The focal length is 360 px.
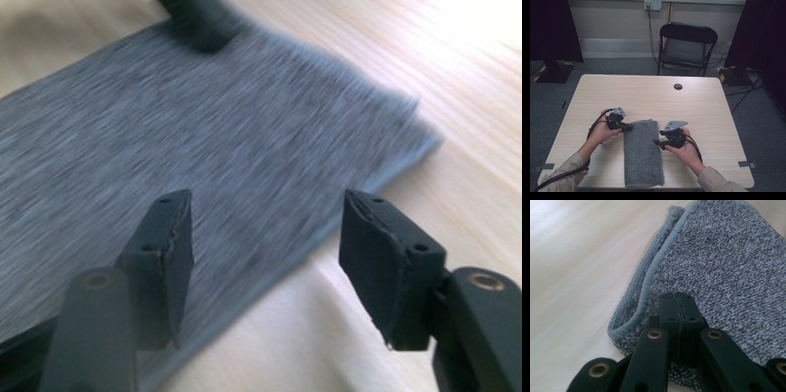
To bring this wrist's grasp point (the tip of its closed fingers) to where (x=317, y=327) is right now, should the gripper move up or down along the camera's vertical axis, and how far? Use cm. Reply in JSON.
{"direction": "down", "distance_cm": 3.8}

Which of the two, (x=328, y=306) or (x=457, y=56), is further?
(x=457, y=56)

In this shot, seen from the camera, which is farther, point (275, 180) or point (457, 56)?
point (457, 56)

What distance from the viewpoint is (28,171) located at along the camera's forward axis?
0.503ft

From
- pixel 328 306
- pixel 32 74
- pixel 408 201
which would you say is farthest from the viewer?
pixel 32 74

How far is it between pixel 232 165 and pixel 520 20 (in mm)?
196

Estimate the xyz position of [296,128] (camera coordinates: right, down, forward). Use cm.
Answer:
(1.6, -3.1, 16.6)

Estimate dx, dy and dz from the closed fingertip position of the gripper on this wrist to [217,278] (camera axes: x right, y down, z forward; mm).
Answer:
(-17, 24, 15)

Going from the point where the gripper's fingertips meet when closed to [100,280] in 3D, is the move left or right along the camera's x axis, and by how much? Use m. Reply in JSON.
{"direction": "left", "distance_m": 0.031}

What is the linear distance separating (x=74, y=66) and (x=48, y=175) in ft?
0.255

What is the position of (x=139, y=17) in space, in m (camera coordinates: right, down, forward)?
(-0.078, -0.114, 0.221)

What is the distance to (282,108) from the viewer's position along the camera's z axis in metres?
0.173

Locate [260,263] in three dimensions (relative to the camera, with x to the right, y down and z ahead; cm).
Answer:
(-0.1, 2.5, 13.2)

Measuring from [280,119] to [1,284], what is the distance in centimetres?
13.4

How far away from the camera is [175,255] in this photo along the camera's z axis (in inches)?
3.02

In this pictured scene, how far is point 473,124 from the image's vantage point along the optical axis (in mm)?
172

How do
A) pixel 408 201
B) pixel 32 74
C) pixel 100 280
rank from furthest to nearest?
1. pixel 32 74
2. pixel 408 201
3. pixel 100 280

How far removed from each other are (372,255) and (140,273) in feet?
0.170

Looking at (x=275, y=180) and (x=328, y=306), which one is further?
(x=275, y=180)

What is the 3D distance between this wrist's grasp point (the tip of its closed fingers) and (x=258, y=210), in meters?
0.030

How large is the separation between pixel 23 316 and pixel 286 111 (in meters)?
0.137

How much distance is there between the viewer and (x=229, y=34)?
0.191 m

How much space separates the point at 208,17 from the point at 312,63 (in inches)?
2.33

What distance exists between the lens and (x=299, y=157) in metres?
0.157

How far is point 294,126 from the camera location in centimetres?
16.7

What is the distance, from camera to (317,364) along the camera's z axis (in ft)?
0.376

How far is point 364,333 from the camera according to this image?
120mm
